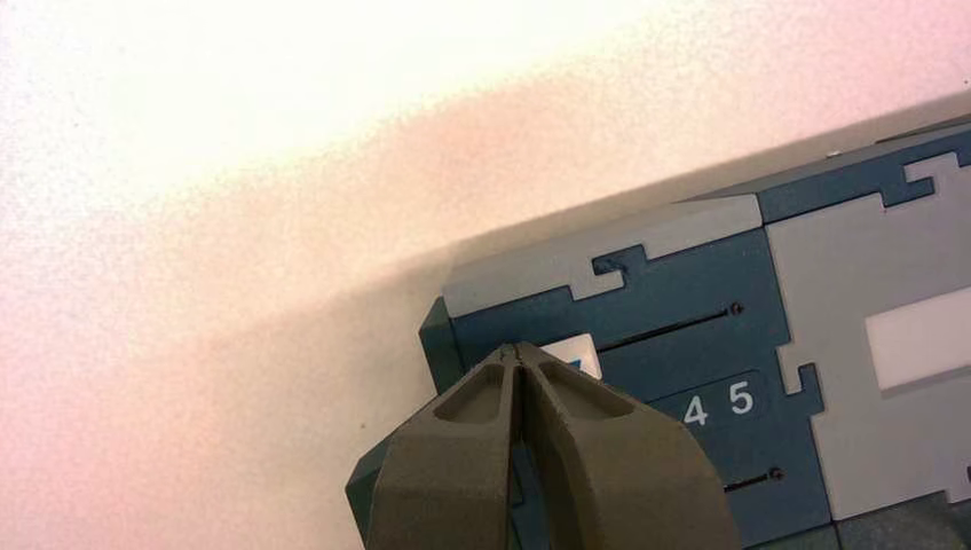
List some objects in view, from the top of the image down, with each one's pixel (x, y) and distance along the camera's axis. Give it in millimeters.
1. blue and gray puzzle board: [739, 314], 151 mm
2. white block: [912, 343], 154 mm

